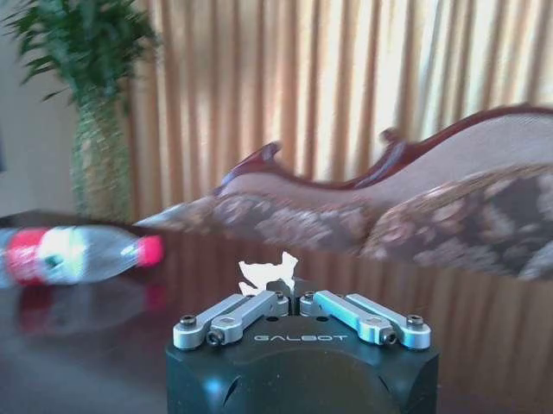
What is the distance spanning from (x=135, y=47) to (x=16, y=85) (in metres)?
0.952

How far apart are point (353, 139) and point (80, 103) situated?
5.113ft

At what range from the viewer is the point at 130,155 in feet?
8.554

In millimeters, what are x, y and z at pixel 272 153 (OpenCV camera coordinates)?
(-1, -286, 1729)

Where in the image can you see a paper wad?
[269, 272]

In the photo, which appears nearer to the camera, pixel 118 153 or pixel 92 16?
pixel 92 16

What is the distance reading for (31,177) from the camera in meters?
2.360

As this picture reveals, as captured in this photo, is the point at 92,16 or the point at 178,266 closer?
the point at 178,266

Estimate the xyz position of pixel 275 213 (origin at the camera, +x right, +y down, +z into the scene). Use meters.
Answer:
(0.010, 0.020, 1.486)

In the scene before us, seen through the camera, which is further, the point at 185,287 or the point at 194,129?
the point at 194,129

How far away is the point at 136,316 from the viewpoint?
0.313m

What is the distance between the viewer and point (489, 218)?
1182 millimetres

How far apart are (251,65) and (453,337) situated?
2190 millimetres

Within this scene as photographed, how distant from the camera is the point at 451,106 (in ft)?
6.142

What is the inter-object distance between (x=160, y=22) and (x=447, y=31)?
5.946 ft

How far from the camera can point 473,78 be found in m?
1.818

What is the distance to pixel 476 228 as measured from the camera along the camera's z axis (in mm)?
1198

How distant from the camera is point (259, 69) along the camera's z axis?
7.158ft
